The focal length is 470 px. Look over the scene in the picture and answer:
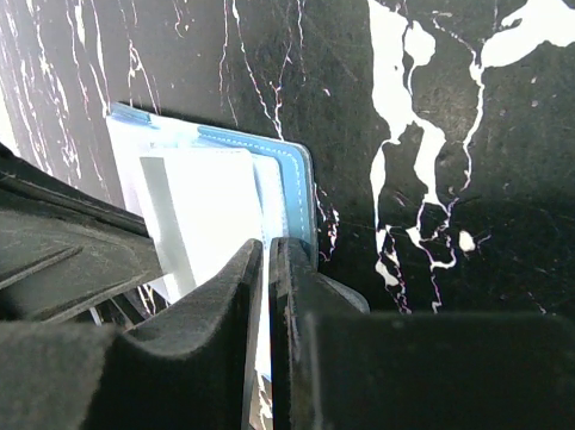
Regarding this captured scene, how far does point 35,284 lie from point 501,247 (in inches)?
6.73

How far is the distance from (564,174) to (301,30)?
0.07 m

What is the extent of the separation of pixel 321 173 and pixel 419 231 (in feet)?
0.11

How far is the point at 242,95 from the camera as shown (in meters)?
0.15

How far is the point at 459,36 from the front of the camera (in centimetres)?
8.8

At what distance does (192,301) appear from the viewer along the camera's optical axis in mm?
91

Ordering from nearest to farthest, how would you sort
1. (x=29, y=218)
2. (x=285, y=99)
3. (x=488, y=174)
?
(x=488, y=174), (x=285, y=99), (x=29, y=218)

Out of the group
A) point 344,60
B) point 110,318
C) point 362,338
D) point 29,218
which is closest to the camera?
point 362,338

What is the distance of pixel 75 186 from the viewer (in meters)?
0.38

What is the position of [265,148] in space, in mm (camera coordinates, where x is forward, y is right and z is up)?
(148, -7, 21)

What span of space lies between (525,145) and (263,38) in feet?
0.27

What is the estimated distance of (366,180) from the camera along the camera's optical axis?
12.0cm

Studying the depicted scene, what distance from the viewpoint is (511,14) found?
79mm

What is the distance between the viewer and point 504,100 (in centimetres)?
8.5

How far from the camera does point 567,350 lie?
0.03 metres

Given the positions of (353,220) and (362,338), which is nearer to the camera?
(362,338)

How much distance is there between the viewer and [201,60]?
16.5 centimetres

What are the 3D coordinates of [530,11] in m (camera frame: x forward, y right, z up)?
(0.077, 0.041, 0.034)

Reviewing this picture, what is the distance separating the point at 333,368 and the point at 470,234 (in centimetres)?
7.2

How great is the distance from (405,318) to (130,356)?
0.077 feet

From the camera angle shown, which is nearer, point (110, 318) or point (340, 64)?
point (340, 64)

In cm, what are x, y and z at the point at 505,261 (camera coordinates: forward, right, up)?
(9.6, 4.5, -1.0)
